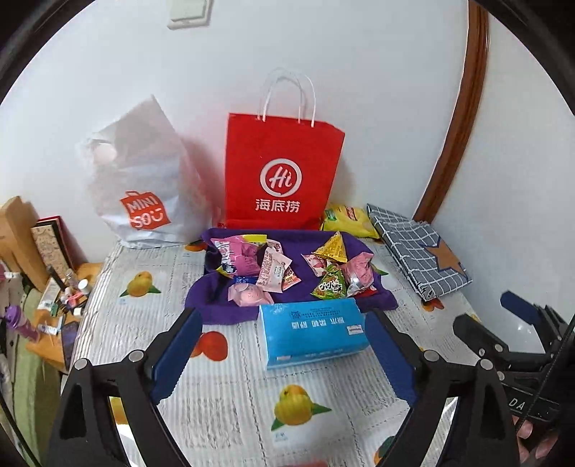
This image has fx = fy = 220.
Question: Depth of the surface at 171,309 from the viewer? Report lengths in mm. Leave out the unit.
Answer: 335

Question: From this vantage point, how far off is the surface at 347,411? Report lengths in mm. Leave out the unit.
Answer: 240

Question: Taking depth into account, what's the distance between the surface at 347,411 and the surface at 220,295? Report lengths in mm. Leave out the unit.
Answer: 279

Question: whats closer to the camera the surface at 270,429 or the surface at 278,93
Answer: surface at 270,429

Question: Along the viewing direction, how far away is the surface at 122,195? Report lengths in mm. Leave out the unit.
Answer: 328

